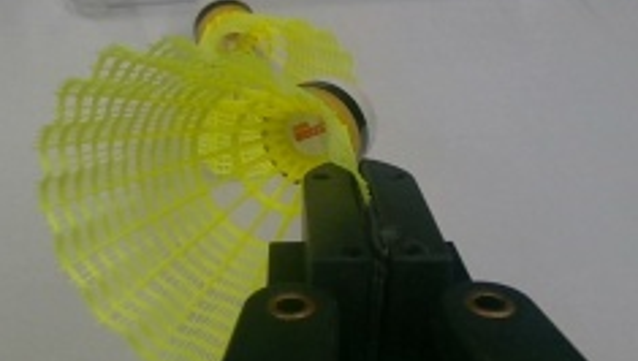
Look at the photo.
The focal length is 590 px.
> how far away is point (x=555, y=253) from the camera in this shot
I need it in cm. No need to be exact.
Around 24 cm
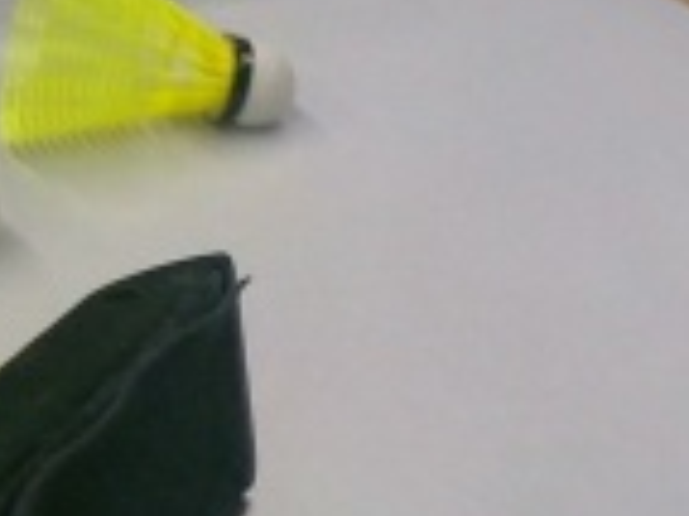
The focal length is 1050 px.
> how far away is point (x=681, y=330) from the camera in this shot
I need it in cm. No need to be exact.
Around 29 cm
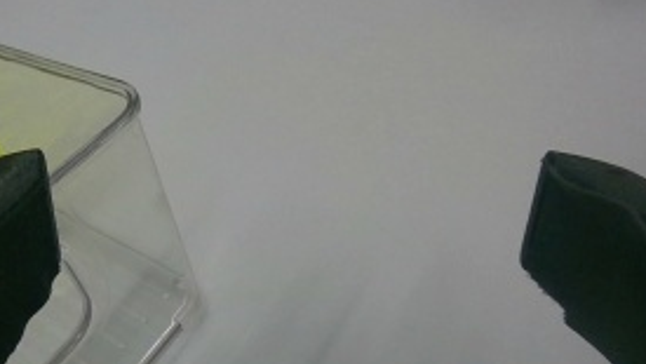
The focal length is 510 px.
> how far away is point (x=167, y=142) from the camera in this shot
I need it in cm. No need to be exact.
Around 23 cm
